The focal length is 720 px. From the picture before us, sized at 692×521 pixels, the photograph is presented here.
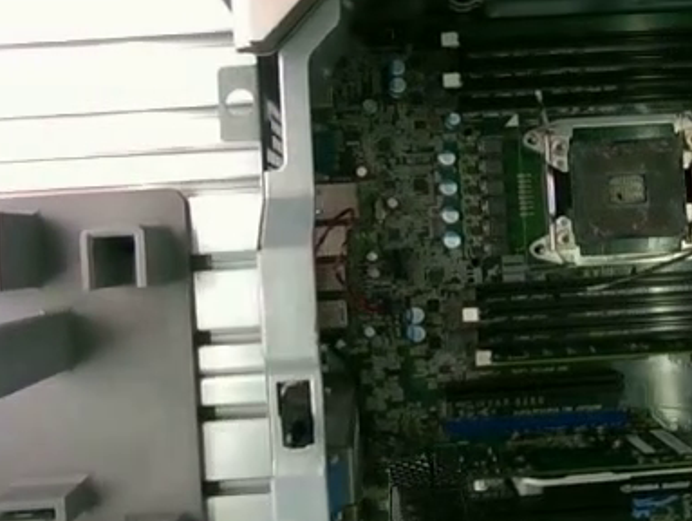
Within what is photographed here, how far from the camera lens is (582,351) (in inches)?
14.16

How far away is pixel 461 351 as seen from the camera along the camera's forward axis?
36.3 centimetres

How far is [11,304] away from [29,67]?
12.7 cm

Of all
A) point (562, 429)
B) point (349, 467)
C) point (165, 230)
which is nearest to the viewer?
point (349, 467)

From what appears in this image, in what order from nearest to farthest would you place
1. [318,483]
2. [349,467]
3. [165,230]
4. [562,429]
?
[318,483], [349,467], [562,429], [165,230]

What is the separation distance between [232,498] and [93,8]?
272 millimetres

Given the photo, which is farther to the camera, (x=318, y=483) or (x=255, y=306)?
(x=255, y=306)

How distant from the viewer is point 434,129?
359 millimetres

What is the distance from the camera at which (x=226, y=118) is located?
0.229 metres

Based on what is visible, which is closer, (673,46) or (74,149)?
(673,46)

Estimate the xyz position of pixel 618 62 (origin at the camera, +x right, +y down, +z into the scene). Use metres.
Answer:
(0.139, -0.101, 0.352)

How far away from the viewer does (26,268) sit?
370mm

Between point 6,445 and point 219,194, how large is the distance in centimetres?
17.1

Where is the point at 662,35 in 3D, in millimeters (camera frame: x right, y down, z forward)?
(162, -115, 350)

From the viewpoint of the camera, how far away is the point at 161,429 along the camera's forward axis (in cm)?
38.6

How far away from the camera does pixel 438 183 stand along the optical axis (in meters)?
0.359

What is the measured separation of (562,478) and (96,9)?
0.329m

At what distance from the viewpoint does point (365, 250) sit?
0.361 meters

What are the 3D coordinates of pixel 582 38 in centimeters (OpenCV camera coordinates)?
(12.1, -11.3, 35.3)

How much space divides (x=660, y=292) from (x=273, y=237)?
0.230 metres

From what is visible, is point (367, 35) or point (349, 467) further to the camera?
point (367, 35)

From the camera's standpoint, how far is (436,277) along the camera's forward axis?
36.1 cm

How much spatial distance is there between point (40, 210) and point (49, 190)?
1.2 centimetres
